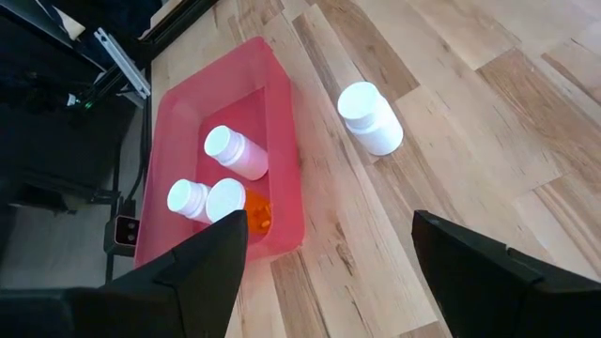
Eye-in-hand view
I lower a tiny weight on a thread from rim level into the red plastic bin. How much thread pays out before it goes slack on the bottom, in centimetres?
6.6 cm
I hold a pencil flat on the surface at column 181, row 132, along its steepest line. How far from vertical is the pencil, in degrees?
1°
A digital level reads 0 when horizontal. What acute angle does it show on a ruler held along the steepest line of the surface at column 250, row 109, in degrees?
1°
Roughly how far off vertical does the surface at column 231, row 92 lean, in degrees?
4°
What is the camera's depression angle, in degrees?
51°
